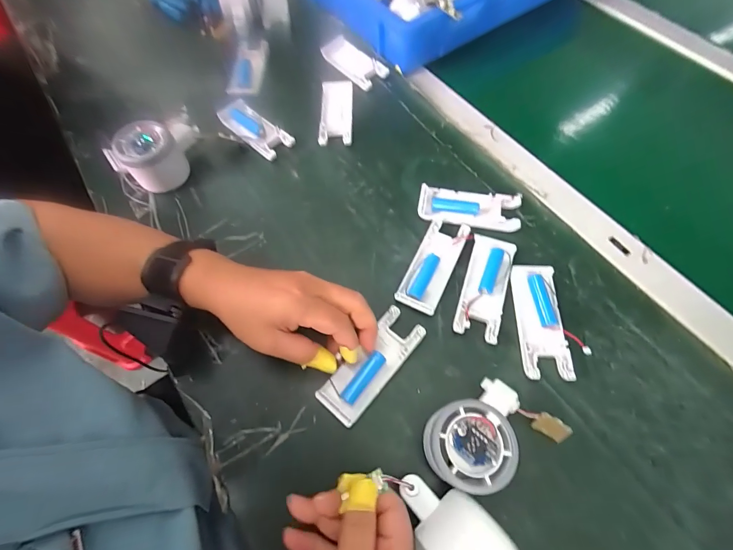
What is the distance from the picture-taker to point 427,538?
0.746ft

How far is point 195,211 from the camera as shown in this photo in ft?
1.28

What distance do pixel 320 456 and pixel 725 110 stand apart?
98.3 centimetres

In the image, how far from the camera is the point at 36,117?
0.66 meters

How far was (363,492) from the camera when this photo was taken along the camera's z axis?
0.752 ft

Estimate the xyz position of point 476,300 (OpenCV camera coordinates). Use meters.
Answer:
(0.105, 0.025, 0.335)

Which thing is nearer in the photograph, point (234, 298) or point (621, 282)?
point (234, 298)

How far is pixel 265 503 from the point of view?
0.910ft

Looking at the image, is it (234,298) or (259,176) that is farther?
(259,176)

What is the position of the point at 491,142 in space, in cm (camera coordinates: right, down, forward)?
(14.9, -15.8, 41.8)

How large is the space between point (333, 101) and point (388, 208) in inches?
6.78

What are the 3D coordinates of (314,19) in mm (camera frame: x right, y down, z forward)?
(-73, -360, 492)

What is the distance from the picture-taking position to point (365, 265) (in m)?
0.35

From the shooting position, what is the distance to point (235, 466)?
0.28 meters

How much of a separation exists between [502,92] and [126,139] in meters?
0.77

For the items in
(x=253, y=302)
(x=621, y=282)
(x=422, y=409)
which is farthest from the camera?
(x=621, y=282)

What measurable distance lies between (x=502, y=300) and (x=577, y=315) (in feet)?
0.23

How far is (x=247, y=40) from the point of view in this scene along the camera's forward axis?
0.49 m

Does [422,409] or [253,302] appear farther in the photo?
[422,409]

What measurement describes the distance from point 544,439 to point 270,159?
40.3cm

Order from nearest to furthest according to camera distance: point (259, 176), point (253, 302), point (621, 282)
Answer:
point (253, 302) < point (621, 282) < point (259, 176)

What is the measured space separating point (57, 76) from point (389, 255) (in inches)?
21.13

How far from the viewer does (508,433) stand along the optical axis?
24.6 centimetres
